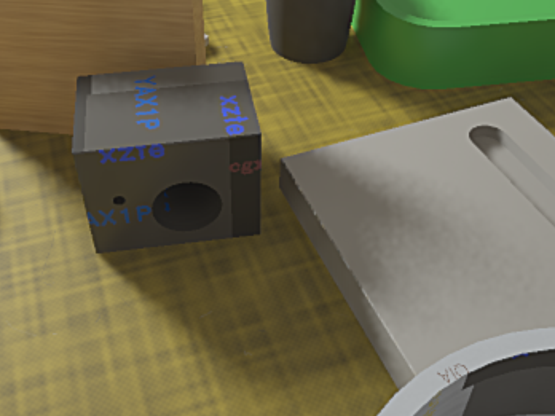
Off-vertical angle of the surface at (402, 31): 1°
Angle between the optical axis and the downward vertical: 44°
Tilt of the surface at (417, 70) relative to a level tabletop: 90°
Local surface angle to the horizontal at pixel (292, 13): 87°
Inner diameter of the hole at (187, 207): 0.03 m
